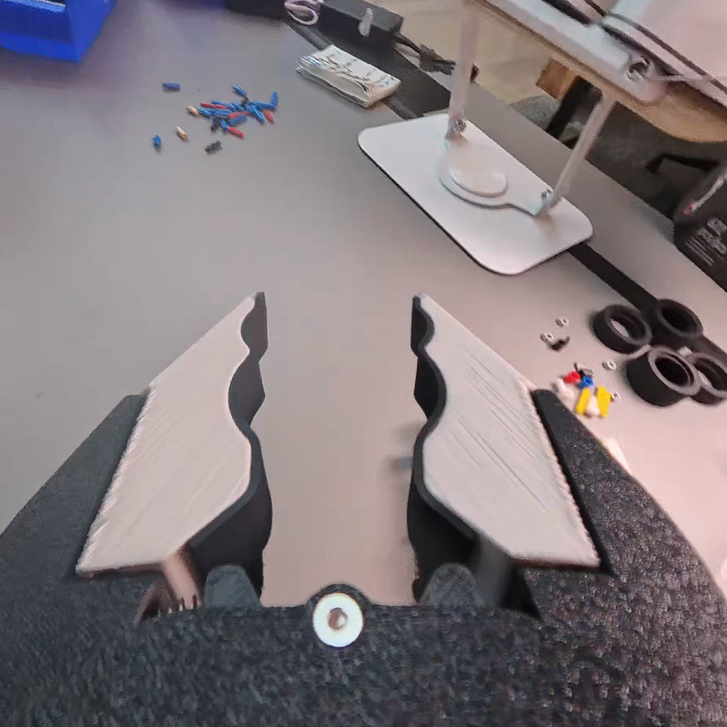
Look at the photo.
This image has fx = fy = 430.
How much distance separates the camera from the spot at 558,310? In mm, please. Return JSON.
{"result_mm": 375}
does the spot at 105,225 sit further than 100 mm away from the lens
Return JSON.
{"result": true}
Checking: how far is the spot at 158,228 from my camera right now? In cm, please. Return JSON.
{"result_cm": 31.6}
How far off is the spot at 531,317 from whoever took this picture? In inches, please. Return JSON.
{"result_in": 14.2}
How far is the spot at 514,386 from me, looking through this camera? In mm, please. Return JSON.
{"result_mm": 97}
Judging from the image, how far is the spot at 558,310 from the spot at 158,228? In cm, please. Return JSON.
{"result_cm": 33.1}
